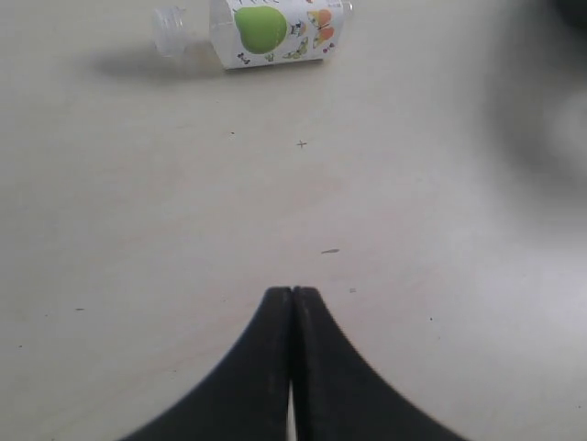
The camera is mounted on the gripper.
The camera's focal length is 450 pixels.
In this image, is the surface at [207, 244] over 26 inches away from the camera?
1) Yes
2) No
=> 2)
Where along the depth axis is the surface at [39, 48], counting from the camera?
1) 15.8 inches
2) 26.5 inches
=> 1)
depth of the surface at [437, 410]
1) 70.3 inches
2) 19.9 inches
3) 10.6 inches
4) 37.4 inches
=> 3)
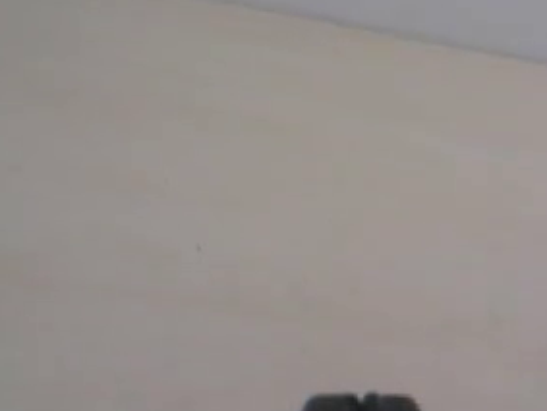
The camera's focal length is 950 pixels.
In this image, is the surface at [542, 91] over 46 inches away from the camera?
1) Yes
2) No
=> 2)
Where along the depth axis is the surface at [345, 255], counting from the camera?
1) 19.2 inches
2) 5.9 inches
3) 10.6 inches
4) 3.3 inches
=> 1)
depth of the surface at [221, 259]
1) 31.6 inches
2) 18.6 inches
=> 2)
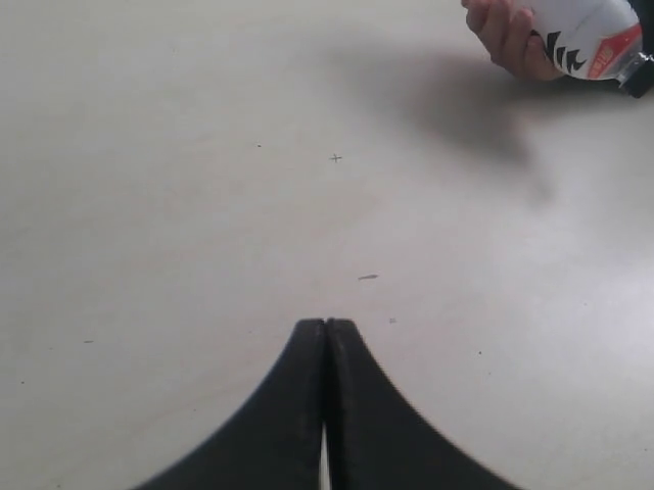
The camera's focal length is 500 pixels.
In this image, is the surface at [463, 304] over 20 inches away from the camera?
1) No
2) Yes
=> 1)
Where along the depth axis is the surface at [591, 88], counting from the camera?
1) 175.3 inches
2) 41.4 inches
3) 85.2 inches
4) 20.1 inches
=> 4)
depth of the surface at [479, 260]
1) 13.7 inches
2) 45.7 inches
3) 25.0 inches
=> 1)
